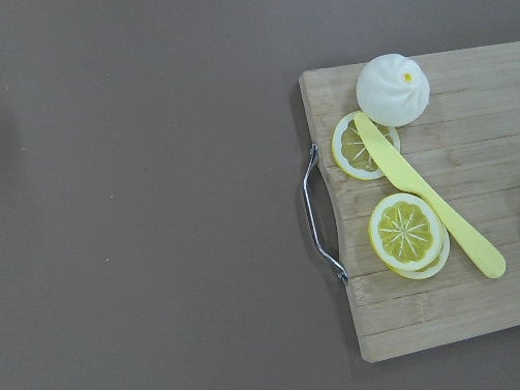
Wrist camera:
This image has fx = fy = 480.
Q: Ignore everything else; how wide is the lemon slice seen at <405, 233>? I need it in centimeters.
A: 5.9
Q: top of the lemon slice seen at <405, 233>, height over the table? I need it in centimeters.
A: 3.2
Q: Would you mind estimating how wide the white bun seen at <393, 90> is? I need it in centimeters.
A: 5.8
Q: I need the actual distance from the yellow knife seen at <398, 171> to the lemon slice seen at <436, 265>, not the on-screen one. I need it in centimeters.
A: 7.9
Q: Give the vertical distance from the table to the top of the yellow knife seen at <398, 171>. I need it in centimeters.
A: 2.5
